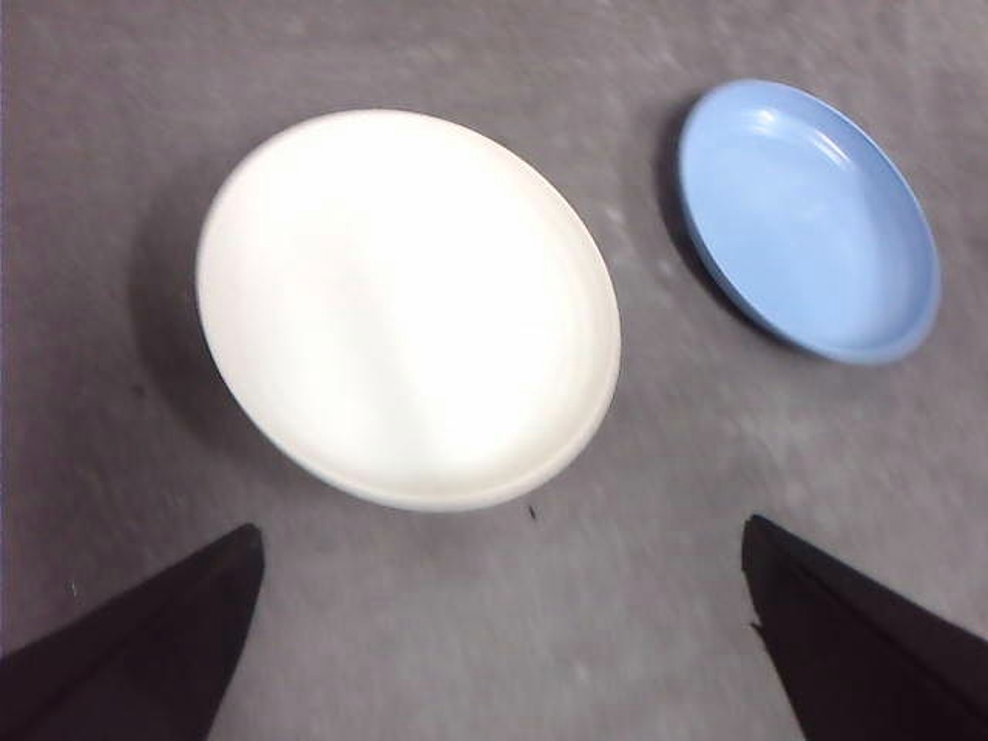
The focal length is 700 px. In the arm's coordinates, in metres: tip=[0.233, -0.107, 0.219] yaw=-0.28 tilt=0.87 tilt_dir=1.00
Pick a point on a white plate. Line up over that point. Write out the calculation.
White plate: at (409, 307)
Where the gripper would land: (359, 646)
Error right in the image ≈ 0.009 m
Error up in the image ≈ 0.159 m
Image right, in the arm's axes = (cos(yaw), sin(yaw)) = (cos(-0.28), sin(-0.28)) = (0.961, -0.276)
Image up, in the arm's axes = (-sin(yaw), cos(yaw)) = (0.276, 0.961)
Move = error right × image right + error up × image up = 0.009 × (0.961, -0.276) + 0.159 × (0.276, 0.961) = (0.053, 0.150) m
Target = tip + move = (0.233, -0.107) + (0.053, 0.150) = (0.286, 0.043) m
Length of the move = √(0.053² + 0.150²) = 0.159 m
Lined up before the move (within 0.02 m)? 0.159 ≥ 0.02, so no
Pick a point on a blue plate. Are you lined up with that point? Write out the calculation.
Blue plate: at (808, 224)
Where the gripper would land: (359, 646)
Error right in the image ≈ 0.280 m
Error up in the image ≈ 0.276 m
Image right, in the arm's axes = (cos(yaw), sin(yaw)) = (cos(-0.28), sin(-0.28)) = (0.961, -0.276)
Image up, in the arm's axes = (-sin(yaw), cos(yaw)) = (0.276, 0.961)
Move = error right × image right + error up × image up = 0.280 × (0.961, -0.276) + 0.276 × (0.276, 0.961) = (0.345, 0.188) m
Target = tip + move = (0.233, -0.107) + (0.345, 0.188) = (0.578, 0.081) m
Length of the move = √(0.345² + 0.188²) = 0.393 m
Lined up (within 0.02 m)? 0.393 ≥ 0.02, so no
